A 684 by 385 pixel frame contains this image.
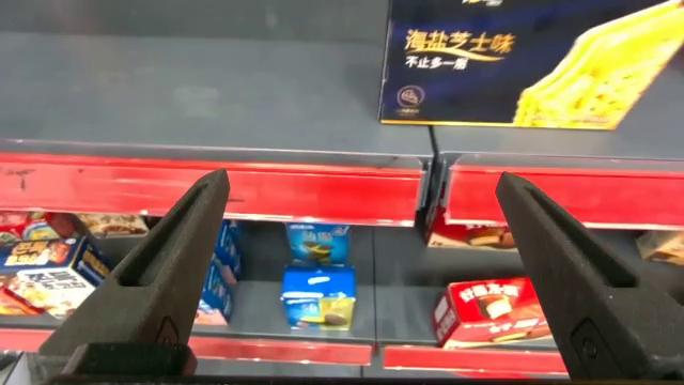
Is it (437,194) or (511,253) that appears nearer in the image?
(437,194)

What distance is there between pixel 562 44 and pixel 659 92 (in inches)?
5.52

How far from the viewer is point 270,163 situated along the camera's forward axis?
0.226 m

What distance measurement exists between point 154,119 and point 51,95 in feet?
0.297

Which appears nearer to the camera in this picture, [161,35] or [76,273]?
[161,35]

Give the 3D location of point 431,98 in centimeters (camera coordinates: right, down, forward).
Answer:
(5.9, -5.9, 22.3)

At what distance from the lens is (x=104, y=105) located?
25.3cm

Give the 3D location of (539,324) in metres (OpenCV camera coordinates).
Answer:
(0.279, 0.186, 0.483)

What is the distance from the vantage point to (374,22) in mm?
329

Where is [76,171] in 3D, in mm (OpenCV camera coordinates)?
(-170, -13, 224)

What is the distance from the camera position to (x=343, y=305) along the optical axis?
0.483 m

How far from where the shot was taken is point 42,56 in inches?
11.53

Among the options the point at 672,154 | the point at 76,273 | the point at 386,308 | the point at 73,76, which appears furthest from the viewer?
the point at 386,308

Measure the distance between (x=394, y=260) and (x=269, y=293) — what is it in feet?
0.743

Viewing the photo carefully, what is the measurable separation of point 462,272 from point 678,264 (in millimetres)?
392

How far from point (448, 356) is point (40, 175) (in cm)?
55.7

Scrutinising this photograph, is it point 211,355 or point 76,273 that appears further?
point 211,355

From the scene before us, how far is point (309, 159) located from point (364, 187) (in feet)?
0.131

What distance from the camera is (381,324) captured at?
0.562m

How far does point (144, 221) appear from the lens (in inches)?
24.87

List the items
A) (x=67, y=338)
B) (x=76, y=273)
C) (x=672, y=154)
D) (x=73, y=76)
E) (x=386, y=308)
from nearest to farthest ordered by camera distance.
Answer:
1. (x=67, y=338)
2. (x=672, y=154)
3. (x=73, y=76)
4. (x=76, y=273)
5. (x=386, y=308)

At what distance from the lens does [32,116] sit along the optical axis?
246 millimetres

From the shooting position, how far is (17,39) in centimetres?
30.8
